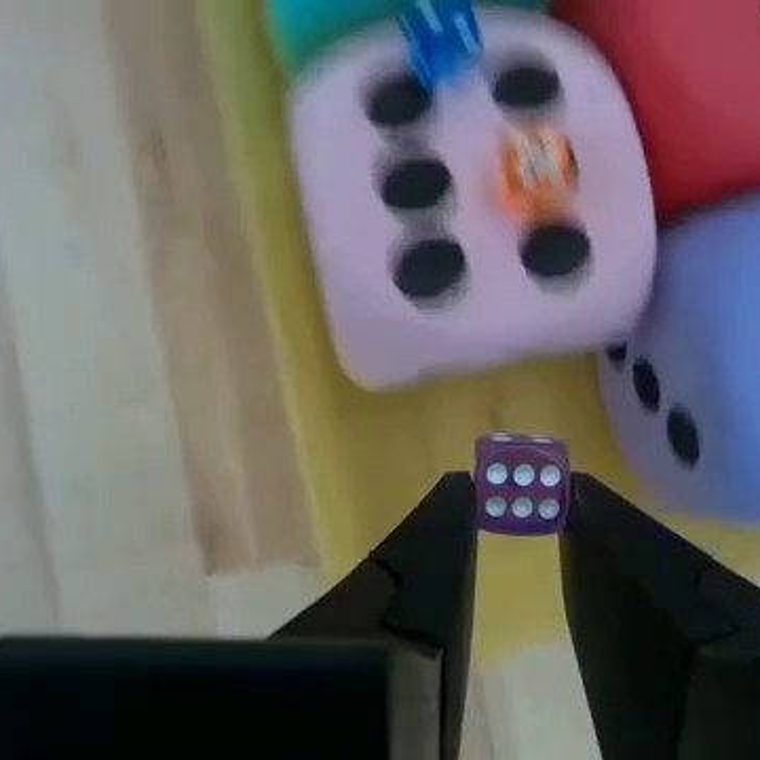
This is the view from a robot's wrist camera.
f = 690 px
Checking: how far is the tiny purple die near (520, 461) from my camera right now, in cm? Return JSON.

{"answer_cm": 10.0}

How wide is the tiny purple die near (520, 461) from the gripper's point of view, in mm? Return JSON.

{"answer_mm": 13}

